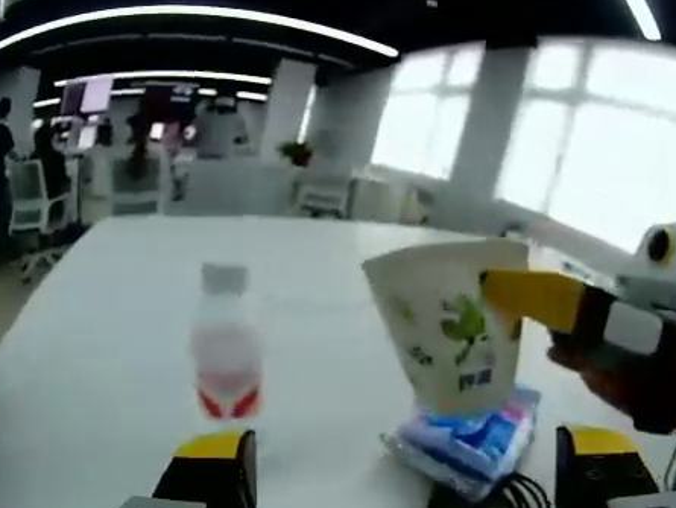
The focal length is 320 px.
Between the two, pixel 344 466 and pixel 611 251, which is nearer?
pixel 344 466

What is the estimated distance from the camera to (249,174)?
52.72 inches

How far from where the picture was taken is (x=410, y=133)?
12.724 feet

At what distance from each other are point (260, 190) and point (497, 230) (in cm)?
222.3

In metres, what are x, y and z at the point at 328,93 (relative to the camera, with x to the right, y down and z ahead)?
(-0.298, -3.236, 5.966)

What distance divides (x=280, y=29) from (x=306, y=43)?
20.46 inches

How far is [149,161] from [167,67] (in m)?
3.725

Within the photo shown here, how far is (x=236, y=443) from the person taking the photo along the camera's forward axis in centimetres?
9.3

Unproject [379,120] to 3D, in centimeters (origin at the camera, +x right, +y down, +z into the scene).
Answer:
(54.0, -199.2, 450.8)

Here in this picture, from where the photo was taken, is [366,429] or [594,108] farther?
[594,108]

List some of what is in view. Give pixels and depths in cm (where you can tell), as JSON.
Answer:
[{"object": "small clear bottle", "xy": [225, 341]}, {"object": "paper cup", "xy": [453, 321], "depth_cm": 14.0}, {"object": "white bench", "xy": [76, 376]}]

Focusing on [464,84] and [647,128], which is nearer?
[647,128]

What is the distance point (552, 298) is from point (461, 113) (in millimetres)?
3621

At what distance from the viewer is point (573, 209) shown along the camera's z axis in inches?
80.39

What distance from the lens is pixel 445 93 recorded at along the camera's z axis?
333.9 cm

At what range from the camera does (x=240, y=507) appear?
6.9cm

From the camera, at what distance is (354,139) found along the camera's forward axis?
16.468 ft

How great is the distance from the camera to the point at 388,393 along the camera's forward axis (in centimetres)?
35.3
